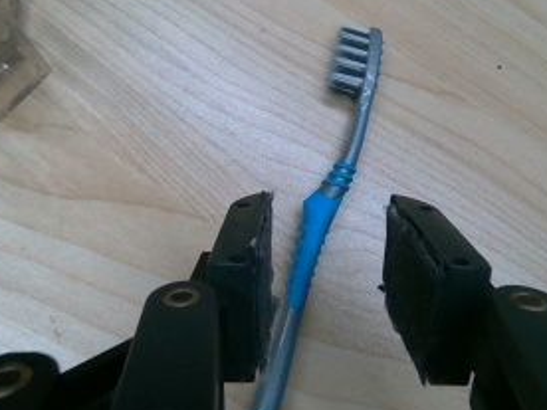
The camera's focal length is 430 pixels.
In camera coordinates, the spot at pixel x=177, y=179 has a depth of 148 millimeters.
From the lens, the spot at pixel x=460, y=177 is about 158 millimeters away.
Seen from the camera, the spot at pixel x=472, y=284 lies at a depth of 73 millimeters.
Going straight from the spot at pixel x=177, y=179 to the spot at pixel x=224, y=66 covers 46 millimeters.
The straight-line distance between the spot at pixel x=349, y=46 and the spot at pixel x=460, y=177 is 63 millimeters.
